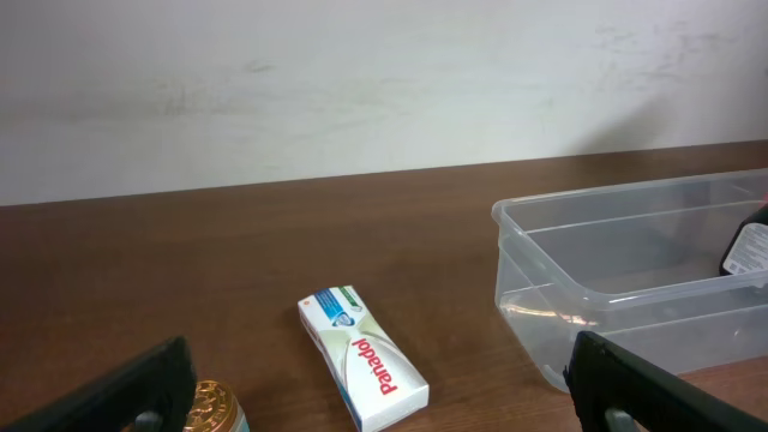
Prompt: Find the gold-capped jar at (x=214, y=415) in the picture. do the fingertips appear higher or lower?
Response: Higher.

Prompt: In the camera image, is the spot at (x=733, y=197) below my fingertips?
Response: No.

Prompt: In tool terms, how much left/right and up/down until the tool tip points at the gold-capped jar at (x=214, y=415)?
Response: Left: 0.092 m, then down: 0.117 m.

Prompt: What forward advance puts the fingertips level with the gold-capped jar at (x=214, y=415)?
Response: 0.070 m.

